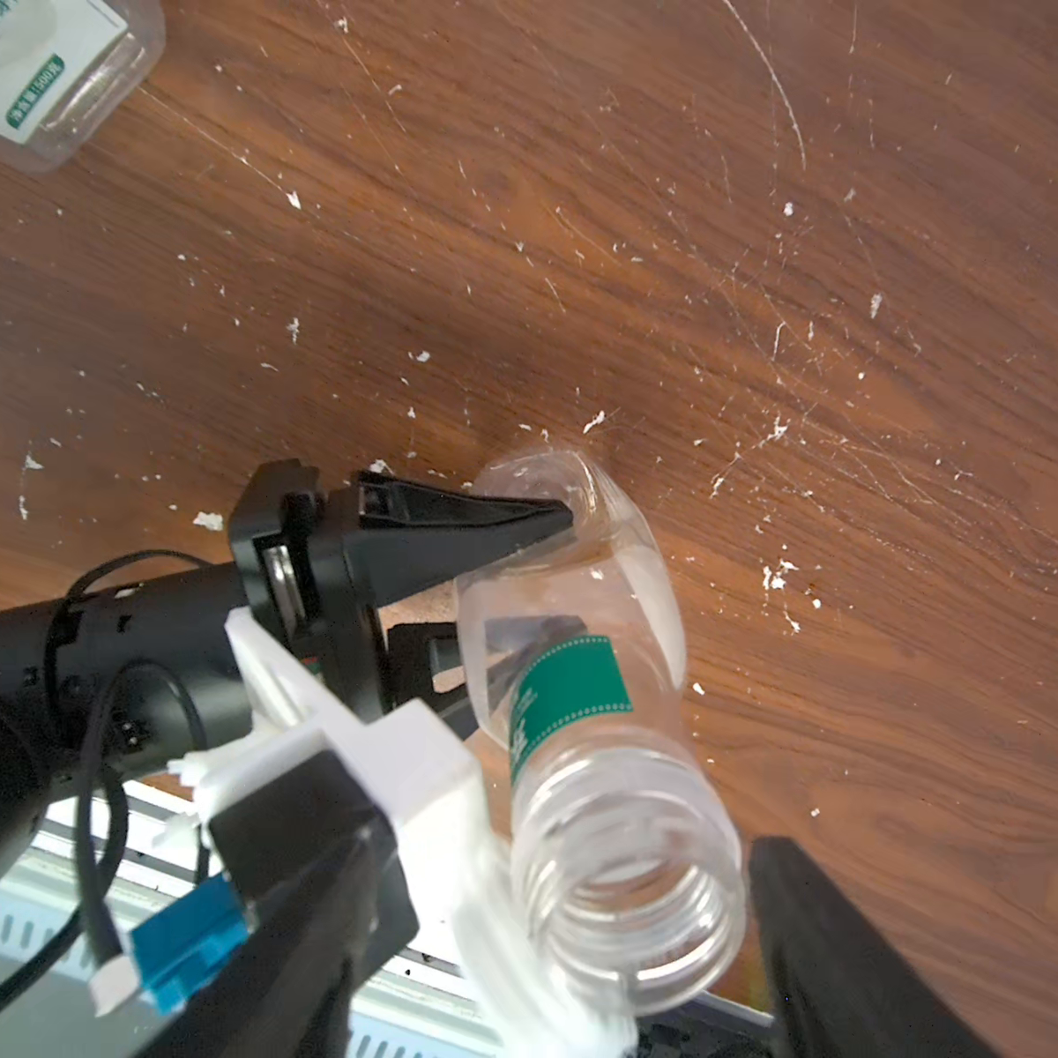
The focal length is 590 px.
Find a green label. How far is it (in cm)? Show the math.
Location: (48, 75)
Endpoints: (8, 124), (61, 59)
Size in the image = √((61 − 8)² + (124 − 59)²) = 84 px
True size ≈ 2.9 cm
Depth = focal length × true size / size in the image = 590 × 2.9 / 84 = 20.4 cm
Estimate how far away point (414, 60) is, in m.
0.25
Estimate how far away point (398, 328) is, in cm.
26.9
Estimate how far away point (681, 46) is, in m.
0.26
